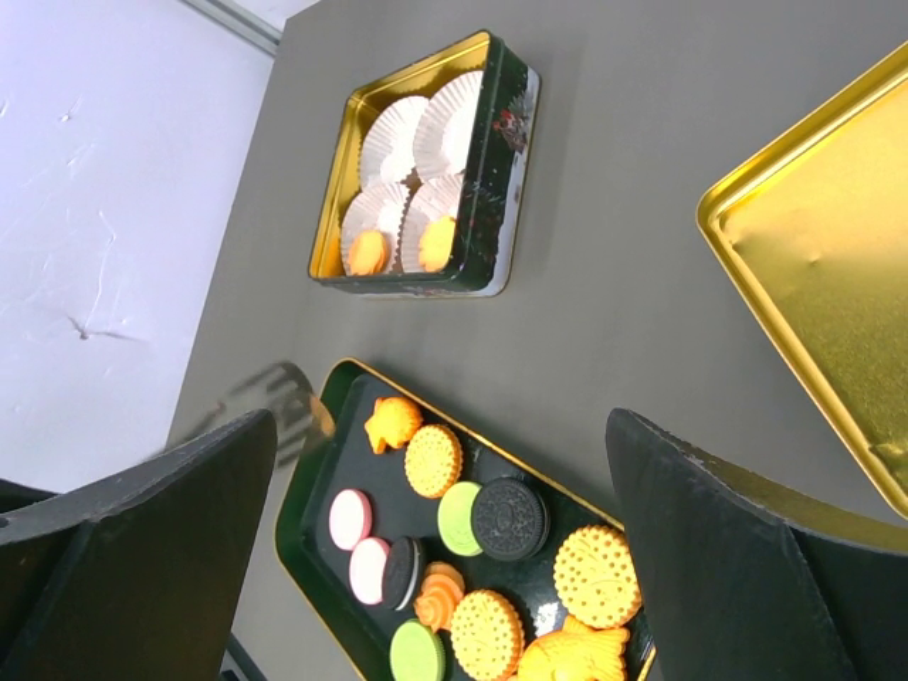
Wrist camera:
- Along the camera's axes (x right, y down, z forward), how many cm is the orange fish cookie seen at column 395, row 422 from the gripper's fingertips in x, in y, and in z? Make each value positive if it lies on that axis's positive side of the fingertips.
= (-3.8, 3.5, 24.8)
